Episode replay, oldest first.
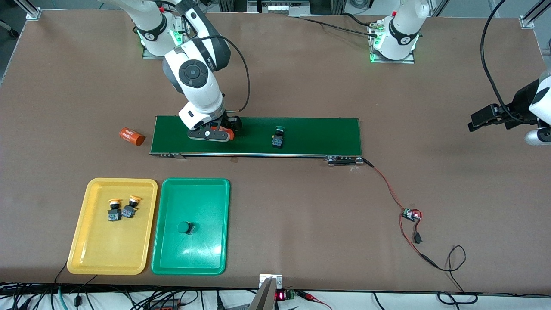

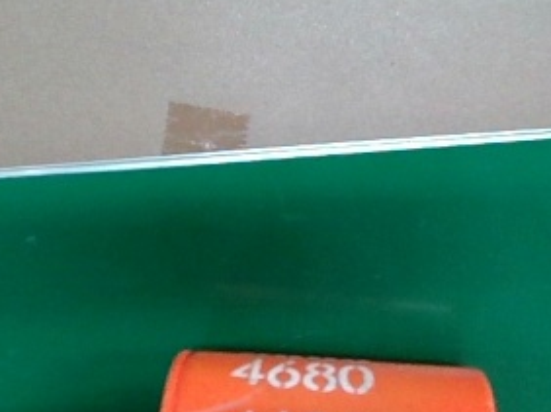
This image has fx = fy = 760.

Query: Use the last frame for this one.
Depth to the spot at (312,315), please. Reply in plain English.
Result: Close to 209mm.
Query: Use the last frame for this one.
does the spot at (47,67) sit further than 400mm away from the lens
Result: Nope.
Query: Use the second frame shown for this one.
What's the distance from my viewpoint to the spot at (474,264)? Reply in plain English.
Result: Approximately 205mm.
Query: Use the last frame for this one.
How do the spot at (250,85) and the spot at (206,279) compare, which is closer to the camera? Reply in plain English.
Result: The spot at (206,279) is nearer the lens.
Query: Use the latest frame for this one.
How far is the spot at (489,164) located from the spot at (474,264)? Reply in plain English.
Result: Best guess: 28mm.
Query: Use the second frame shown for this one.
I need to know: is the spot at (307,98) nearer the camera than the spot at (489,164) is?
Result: Nope.
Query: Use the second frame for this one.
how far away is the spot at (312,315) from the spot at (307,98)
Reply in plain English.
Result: About 92mm, straight-line.
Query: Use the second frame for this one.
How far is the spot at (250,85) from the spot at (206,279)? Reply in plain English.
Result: approx 89mm
